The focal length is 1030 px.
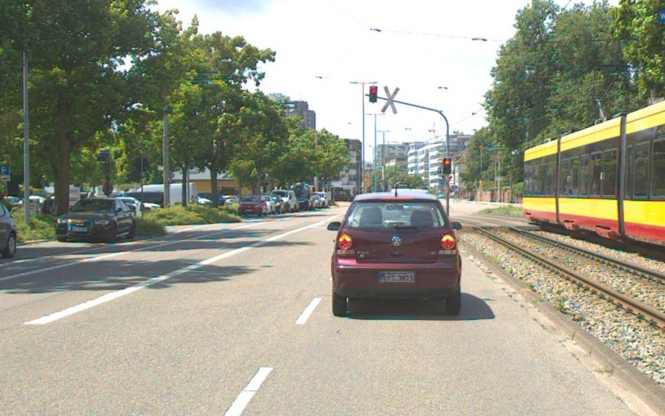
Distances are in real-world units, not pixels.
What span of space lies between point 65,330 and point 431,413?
5.59m

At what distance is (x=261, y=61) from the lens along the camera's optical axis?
7180 centimetres

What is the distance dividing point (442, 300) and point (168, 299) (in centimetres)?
431

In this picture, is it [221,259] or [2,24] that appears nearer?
[221,259]

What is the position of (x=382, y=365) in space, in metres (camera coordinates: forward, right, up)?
(8.91, 0.43, -1.30)

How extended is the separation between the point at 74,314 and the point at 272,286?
14.2ft

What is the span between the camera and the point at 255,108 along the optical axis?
7445 cm

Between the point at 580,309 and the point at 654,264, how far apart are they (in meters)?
9.20

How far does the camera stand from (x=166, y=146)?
5846 cm

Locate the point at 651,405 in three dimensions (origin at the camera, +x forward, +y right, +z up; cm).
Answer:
(737, 233, -137)

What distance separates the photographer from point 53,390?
7.96 metres

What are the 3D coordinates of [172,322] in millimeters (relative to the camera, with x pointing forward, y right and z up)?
(12031, -1827, -1256)

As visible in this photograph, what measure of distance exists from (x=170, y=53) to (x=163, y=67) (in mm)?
2094

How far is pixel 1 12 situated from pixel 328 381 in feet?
81.5

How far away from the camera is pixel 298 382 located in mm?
8287

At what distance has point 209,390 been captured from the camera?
792cm

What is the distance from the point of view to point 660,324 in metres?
12.0

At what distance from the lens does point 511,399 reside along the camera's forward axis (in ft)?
24.7

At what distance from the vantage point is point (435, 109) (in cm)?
4951

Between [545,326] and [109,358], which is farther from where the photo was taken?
[545,326]

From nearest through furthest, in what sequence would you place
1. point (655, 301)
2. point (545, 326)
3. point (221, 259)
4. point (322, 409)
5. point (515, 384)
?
point (322, 409) < point (515, 384) < point (545, 326) < point (655, 301) < point (221, 259)

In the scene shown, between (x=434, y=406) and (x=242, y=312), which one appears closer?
(x=434, y=406)

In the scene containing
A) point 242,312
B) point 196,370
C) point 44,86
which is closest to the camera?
point 196,370
